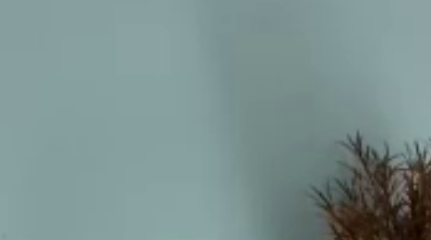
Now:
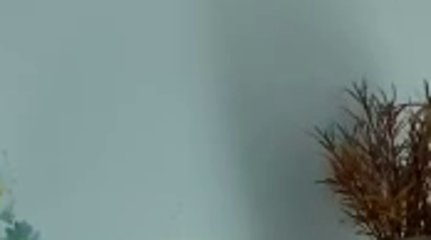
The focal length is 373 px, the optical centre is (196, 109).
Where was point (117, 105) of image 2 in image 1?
[110, 186]
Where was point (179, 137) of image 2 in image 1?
[174, 213]
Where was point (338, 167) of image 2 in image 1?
[337, 227]
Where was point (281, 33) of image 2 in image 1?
[269, 96]
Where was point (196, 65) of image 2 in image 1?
[186, 139]
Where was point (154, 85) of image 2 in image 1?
[145, 163]
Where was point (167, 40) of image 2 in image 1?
[154, 117]
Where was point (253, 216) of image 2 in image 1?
out of view
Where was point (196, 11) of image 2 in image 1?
[182, 84]
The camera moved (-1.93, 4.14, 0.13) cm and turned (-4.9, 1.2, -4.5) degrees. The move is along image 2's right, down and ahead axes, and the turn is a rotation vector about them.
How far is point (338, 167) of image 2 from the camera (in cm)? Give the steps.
Match in image 1: (337, 227)
Lens distortion: too large to triangulate
Depth: about 37.7 cm
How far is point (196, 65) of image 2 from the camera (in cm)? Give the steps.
Match in image 1: (186, 139)
Lens distortion: small
Without the rotation = (186, 139) rotated by (4.9, -1.2, 4.5) degrees = (177, 106)
Disparity in y = 106 - 65 = 41 px
Pixels from centre = 106 - 109 = -3 px
Depth = (focal length * move down - pixels from centre * move ahead) / disparity = (373 * 4.14 - (-3) * 0.13) / 41 = (1544.22 - (-0.39)) / 41 = 1544.61 / 41 = 37.7 cm
